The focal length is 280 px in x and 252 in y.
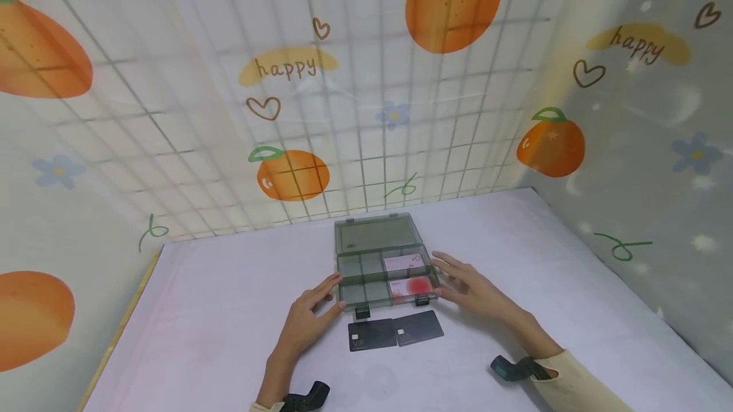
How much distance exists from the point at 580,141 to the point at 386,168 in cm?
42.7

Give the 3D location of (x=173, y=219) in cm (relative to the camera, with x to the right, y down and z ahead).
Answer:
(-47.0, 3.8, 66.3)

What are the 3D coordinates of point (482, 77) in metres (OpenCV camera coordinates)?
(0.219, -0.271, 0.526)

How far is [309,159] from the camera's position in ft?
1.93

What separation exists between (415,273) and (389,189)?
24.0cm

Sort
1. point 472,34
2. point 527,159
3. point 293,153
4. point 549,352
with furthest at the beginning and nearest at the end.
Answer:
point 527,159 → point 293,153 → point 472,34 → point 549,352

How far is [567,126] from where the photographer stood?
0.61m

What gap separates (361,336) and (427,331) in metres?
0.12

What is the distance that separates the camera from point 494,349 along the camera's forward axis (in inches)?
18.72

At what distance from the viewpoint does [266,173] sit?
59.4 centimetres

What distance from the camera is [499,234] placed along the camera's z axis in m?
0.65

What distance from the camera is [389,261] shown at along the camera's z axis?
61.8 centimetres

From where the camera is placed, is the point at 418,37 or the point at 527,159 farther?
the point at 527,159

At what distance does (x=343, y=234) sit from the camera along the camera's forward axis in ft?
2.27

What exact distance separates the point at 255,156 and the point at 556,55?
2.030ft

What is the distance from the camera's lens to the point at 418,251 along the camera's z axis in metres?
0.64

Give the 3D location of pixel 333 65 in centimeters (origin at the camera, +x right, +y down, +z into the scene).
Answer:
(-5.8, -26.0, 46.0)

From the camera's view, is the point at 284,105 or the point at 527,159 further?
the point at 527,159

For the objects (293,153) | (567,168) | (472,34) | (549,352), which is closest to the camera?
(549,352)

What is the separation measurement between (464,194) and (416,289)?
347mm

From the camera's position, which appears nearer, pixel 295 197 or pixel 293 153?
pixel 293 153

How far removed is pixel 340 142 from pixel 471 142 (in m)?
0.30

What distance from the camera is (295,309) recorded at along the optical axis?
0.49 m
